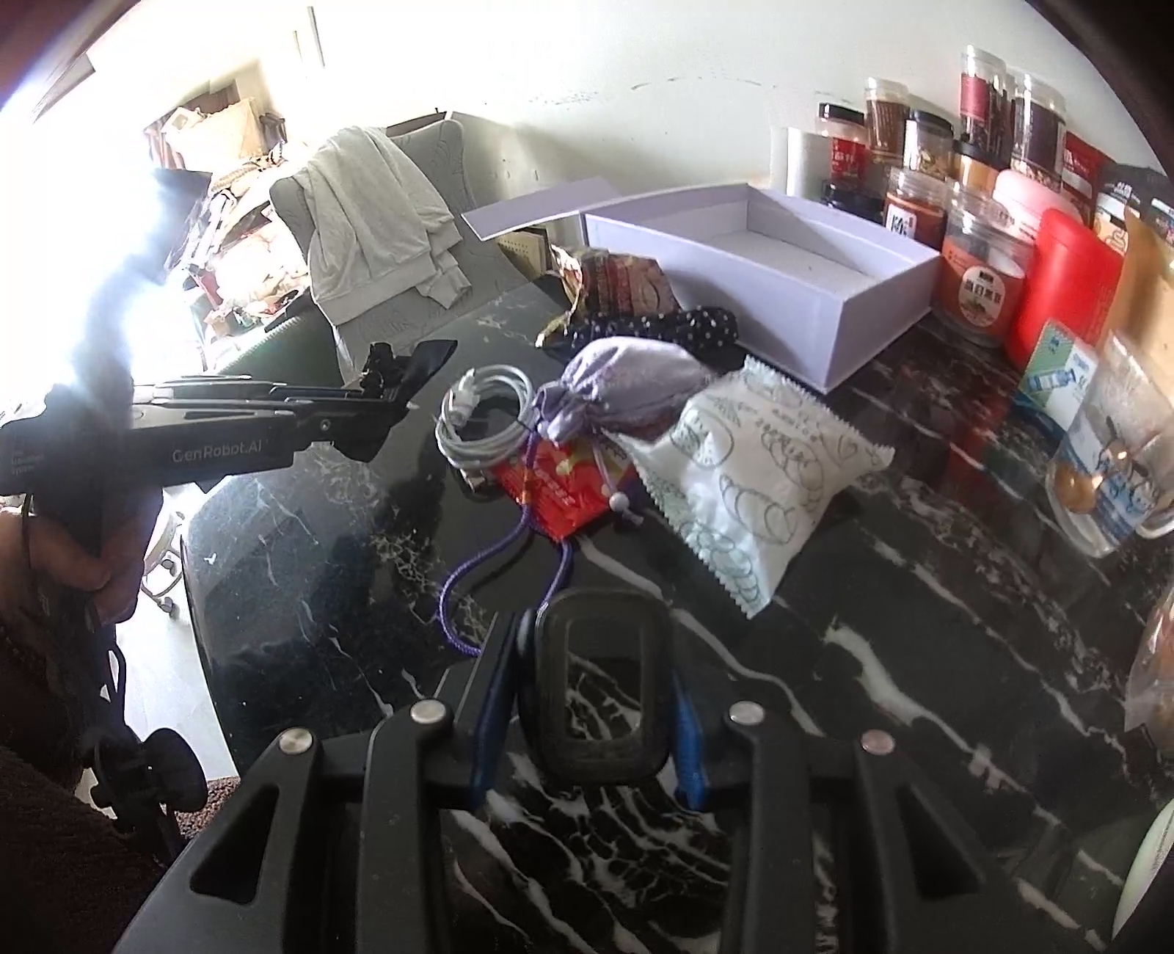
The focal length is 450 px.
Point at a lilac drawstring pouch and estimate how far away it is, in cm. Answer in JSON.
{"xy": [624, 386], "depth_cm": 17.7}
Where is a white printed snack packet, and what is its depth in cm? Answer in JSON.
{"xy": [756, 469], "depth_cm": 14.6}
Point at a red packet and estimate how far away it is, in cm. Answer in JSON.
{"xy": [566, 487], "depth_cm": 19.2}
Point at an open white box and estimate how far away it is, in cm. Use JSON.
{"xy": [770, 250], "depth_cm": 36.3}
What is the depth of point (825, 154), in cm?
32.4
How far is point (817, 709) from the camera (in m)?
0.128
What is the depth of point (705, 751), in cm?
7.0
